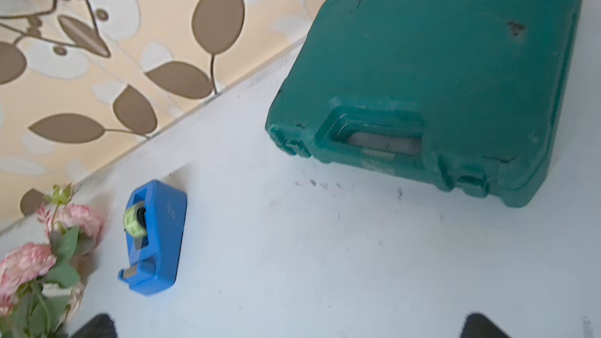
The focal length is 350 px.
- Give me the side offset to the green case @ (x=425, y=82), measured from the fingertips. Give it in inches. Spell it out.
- right: four inches
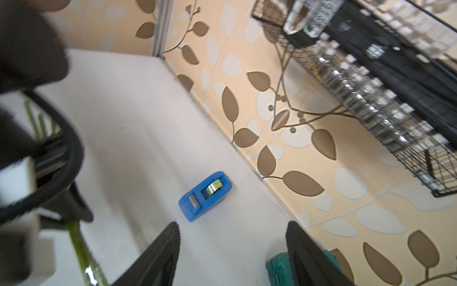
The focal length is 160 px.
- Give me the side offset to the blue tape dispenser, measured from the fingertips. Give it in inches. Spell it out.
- left: two inches
